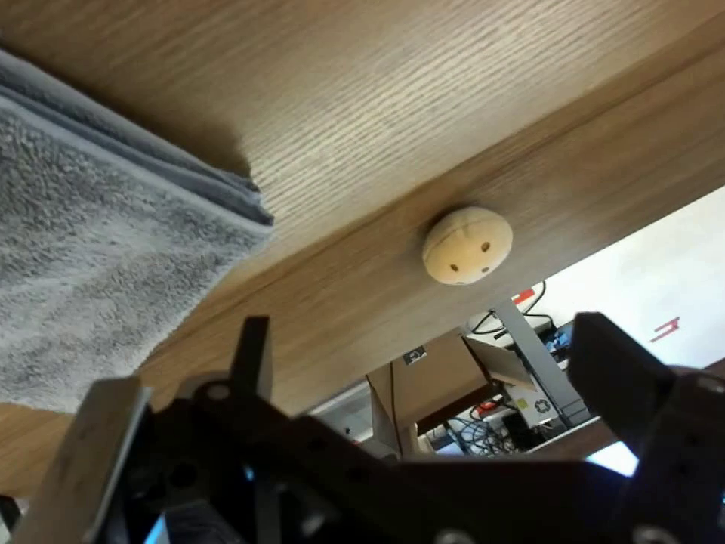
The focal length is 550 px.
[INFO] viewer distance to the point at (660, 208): 395 mm
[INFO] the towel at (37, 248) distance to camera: 203 mm
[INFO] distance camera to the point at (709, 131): 347 mm
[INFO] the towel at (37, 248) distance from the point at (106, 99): 62 mm
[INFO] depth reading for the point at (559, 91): 275 mm
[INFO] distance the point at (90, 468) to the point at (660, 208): 403 mm
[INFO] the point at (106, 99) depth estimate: 195 mm
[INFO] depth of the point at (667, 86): 301 mm
